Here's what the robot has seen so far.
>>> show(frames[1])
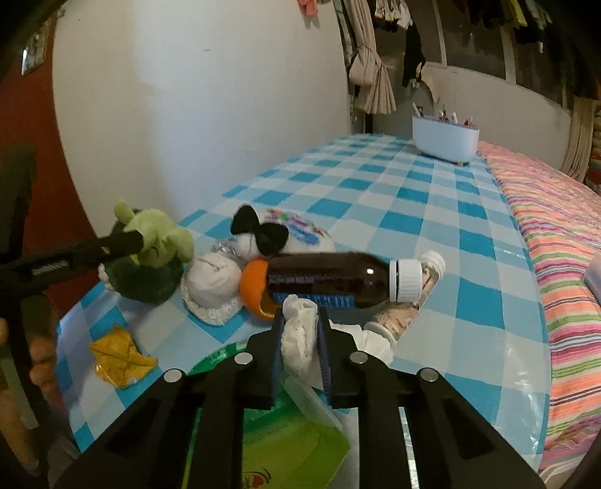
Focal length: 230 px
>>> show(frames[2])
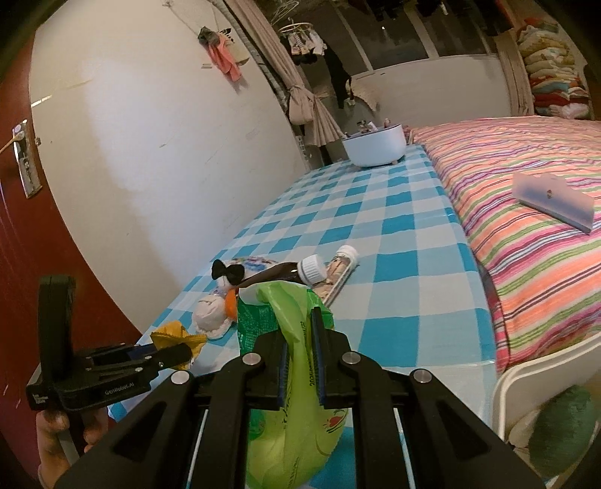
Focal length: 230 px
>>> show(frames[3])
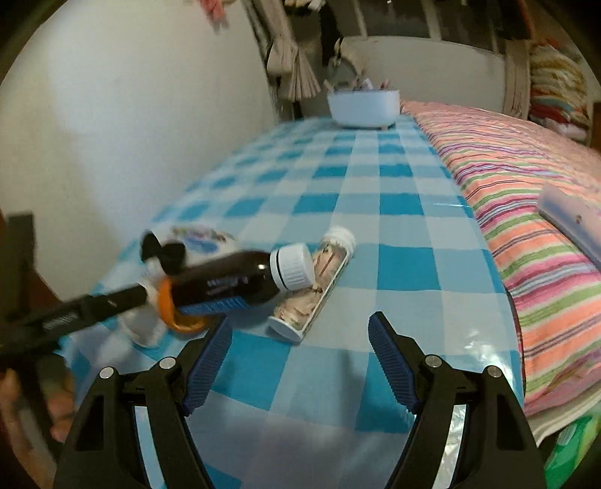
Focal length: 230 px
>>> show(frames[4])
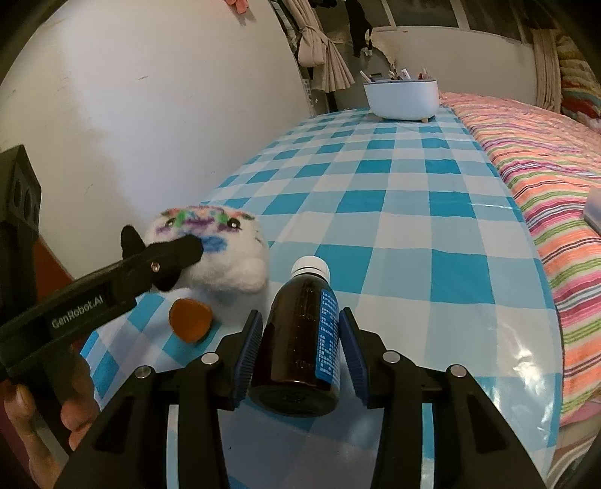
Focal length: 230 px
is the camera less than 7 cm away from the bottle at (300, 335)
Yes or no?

no

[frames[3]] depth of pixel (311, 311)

16.0 cm

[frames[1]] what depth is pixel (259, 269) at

18.3 cm

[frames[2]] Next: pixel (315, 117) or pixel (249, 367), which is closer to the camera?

pixel (249, 367)

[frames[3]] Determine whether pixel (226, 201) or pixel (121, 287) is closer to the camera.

pixel (121, 287)

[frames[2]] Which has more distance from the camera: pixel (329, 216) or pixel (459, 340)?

pixel (329, 216)

